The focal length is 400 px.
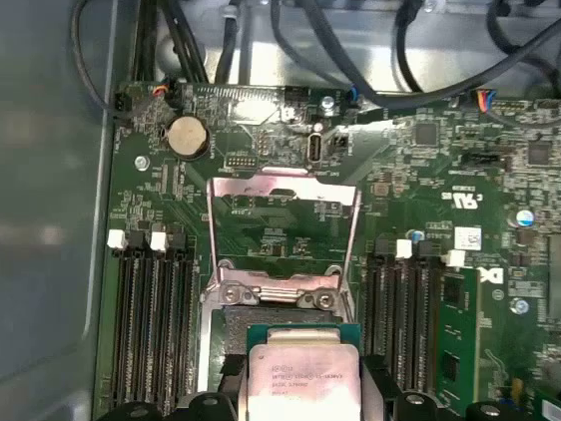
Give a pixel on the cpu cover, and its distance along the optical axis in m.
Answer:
[282,187], 0.197 m

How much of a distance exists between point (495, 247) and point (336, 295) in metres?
0.084

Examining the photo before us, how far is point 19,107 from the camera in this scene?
0.457 feet

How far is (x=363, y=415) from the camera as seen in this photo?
0.498 feet

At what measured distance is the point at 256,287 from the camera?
0.191m

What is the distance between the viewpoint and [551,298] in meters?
0.192

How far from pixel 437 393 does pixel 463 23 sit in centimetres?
19.8

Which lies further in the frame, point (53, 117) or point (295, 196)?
point (295, 196)

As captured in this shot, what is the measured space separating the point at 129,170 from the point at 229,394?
13.2 centimetres

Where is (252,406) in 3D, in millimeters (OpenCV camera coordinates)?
(-11, 75, 150)

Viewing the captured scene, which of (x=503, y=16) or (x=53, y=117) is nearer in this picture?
(x=53, y=117)

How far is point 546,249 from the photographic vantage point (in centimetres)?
19.7

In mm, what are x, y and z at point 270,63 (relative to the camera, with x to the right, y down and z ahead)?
(-6, -83, 223)

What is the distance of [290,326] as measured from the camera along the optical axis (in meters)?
0.158

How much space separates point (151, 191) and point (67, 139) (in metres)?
0.047

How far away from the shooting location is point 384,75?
8.67 inches

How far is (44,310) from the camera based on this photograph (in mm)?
159

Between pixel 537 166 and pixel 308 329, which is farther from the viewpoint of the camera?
pixel 537 166
